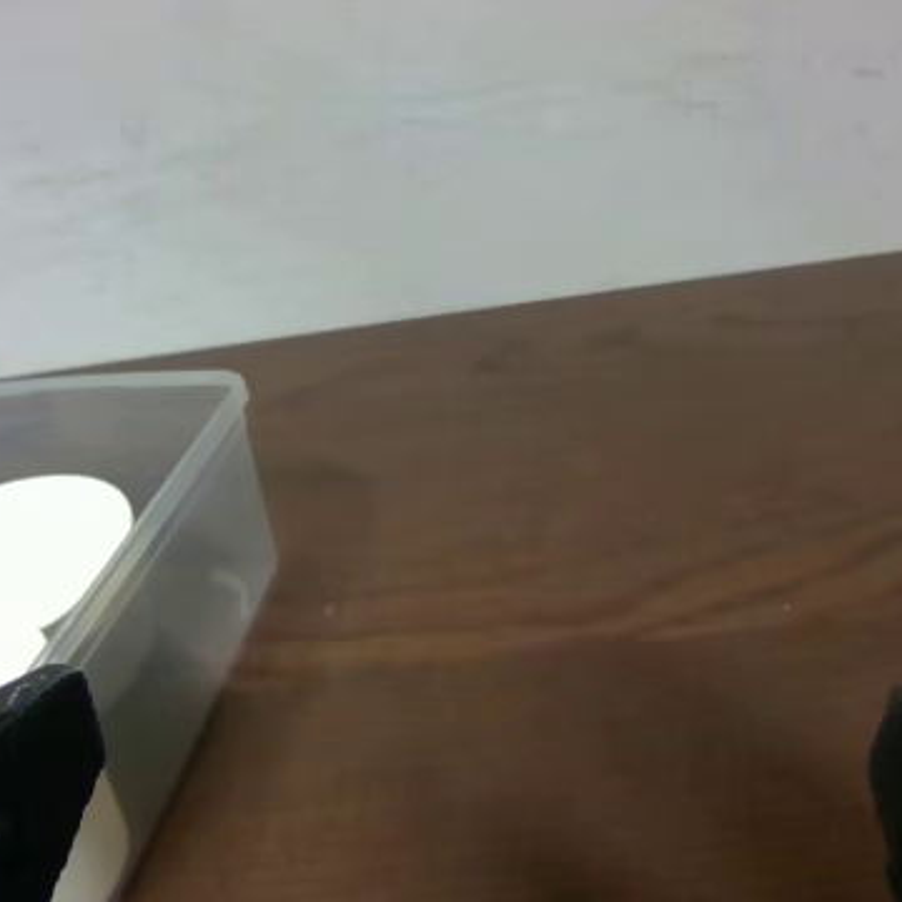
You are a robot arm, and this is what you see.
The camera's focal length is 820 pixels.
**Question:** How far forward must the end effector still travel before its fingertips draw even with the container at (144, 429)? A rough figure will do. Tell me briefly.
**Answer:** Close to 25 cm.

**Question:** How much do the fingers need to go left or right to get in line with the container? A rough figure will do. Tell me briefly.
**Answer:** Close to 15 cm to the left.

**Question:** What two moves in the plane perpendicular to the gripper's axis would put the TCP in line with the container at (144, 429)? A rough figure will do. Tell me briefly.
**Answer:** Move 15 cm to the left and 7 cm down.

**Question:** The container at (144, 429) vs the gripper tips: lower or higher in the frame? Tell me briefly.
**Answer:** In the frame, the container at (144, 429) appears higher than the gripper tips.

